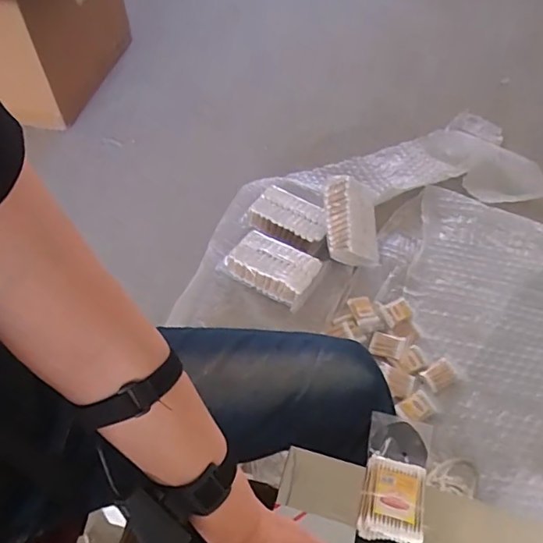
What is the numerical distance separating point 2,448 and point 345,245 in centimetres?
87.0

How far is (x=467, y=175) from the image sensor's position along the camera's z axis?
55.27 inches

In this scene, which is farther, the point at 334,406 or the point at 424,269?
the point at 424,269

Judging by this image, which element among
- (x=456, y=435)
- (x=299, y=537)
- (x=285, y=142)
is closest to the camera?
(x=299, y=537)

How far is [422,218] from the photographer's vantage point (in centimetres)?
129.4

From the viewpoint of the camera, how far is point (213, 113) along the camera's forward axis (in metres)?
1.900

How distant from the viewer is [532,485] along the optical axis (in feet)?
2.989

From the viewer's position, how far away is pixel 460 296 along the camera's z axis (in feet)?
3.763

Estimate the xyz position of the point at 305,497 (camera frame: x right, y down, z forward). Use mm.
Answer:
(35, 232, 494)

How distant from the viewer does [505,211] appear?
4.276 ft

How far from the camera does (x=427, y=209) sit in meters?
1.312

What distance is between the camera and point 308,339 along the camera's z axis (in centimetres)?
60.2

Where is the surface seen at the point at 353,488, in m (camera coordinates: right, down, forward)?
(0.084, 0.223, 0.495)

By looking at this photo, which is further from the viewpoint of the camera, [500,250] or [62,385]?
[500,250]

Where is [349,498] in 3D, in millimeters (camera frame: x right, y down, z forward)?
(80, 231, 491)

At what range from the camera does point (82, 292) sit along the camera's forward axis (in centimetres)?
32.1

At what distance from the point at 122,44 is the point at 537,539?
199.8 centimetres

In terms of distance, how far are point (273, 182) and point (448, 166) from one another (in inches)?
21.09

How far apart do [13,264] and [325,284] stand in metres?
0.937

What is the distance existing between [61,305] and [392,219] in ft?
3.656

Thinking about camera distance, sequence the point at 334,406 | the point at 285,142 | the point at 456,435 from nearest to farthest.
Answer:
the point at 334,406 → the point at 456,435 → the point at 285,142

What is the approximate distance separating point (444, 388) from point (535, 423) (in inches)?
7.33

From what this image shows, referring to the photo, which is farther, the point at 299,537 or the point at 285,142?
the point at 285,142
